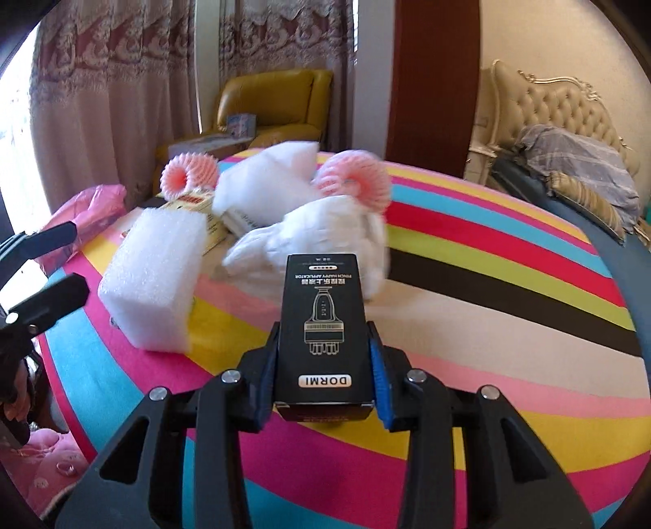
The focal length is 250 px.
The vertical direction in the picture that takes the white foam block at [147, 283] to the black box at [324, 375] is down.
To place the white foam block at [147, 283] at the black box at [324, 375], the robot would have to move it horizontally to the right in the image.
